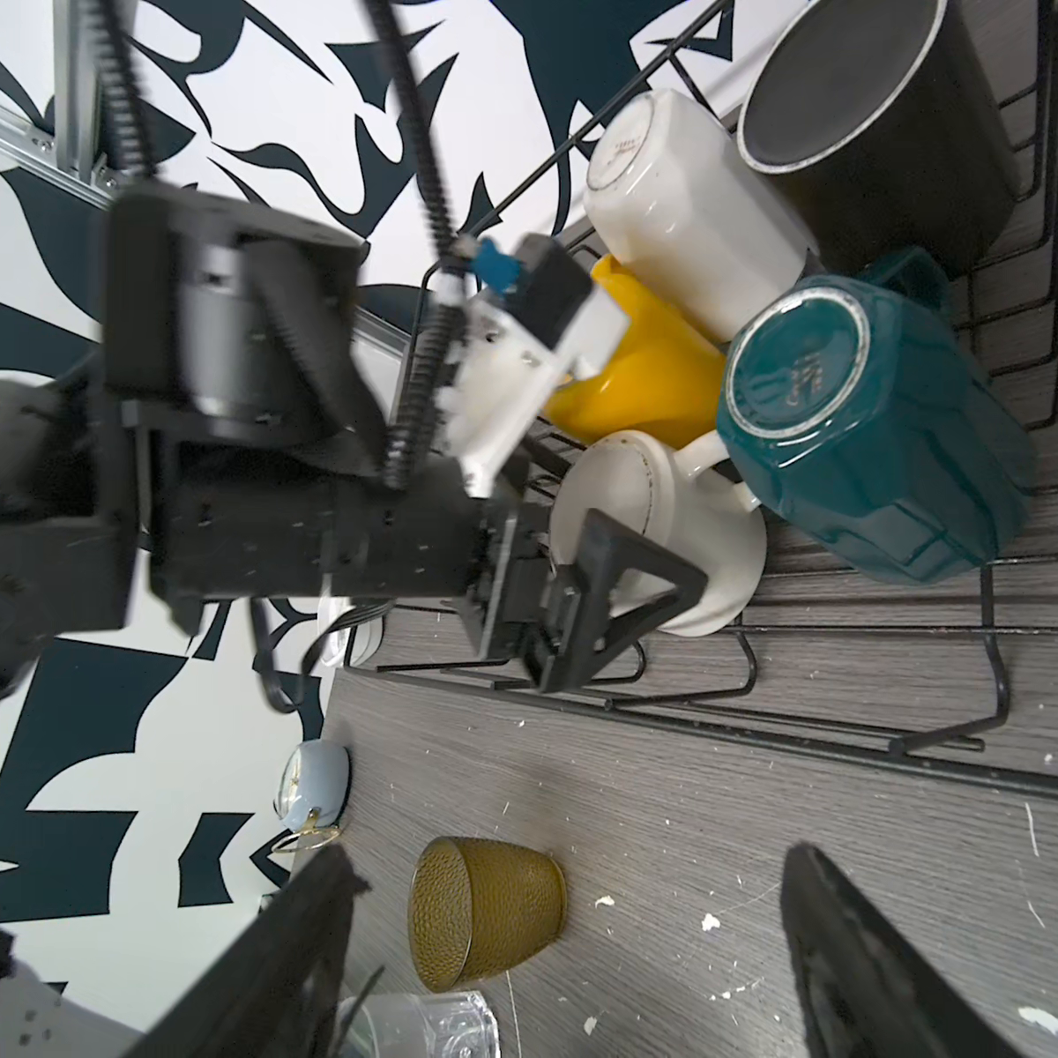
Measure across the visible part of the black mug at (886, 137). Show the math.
Actual span ≈ 10.5 cm
Edge pixels: (737, 137), (1007, 137)
Span in the image = 1007 − 737 = 270 px
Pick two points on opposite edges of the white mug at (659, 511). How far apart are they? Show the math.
Actual span ≈ 10.6 cm
Edge pixels: (577, 459), (760, 575)
Span in the image = √((760 − 577)² + (575 − 459)²) = 217 px
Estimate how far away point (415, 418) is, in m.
0.20
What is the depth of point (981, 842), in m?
0.23
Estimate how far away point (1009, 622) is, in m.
0.24
